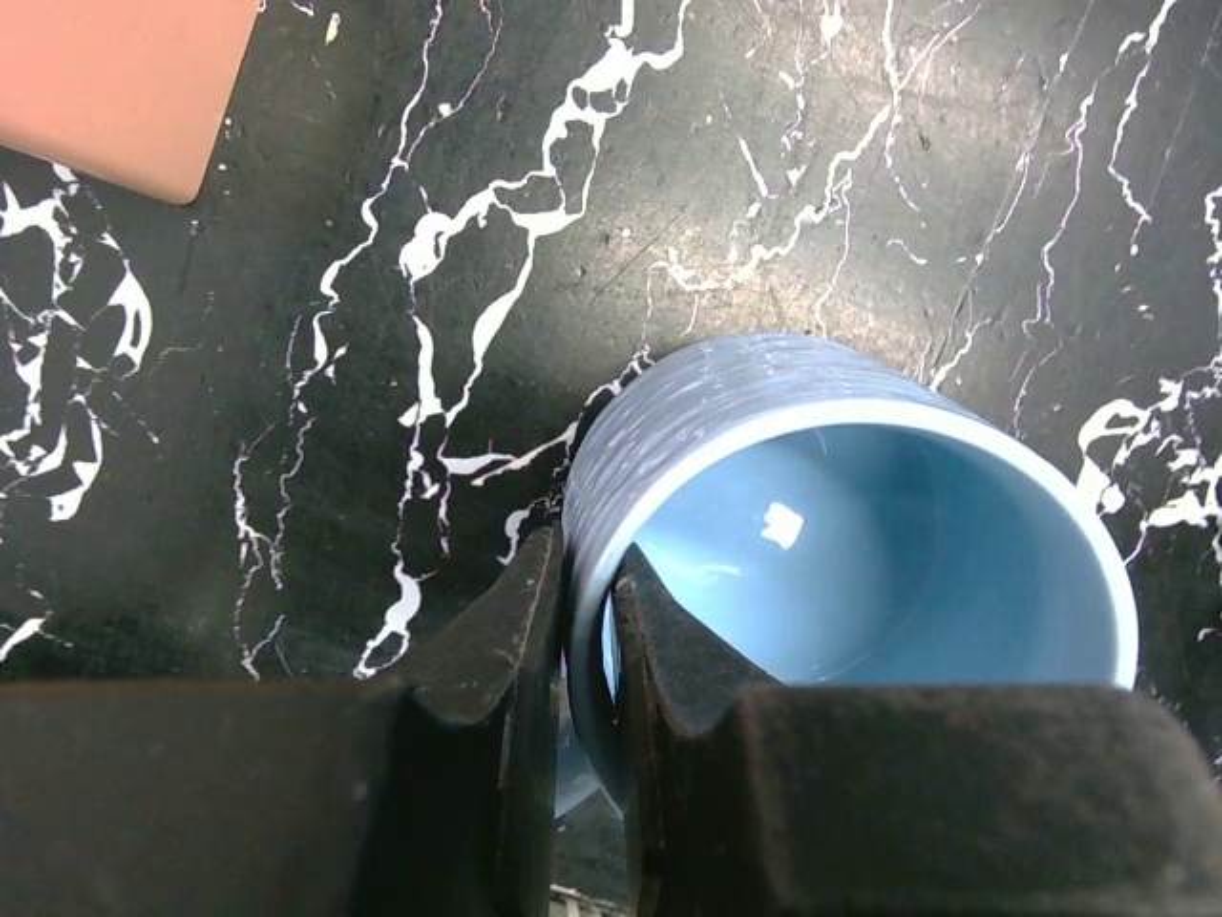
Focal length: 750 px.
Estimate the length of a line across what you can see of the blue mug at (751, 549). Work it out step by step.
Actual size ≈ 7.8 cm
Edges: (570, 589), (1066, 481)
Apparent size = √((1066 − 570)² + (589 − 481)²) = 508 px
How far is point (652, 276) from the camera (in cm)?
21.9
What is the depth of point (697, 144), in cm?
21.3
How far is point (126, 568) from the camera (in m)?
0.23
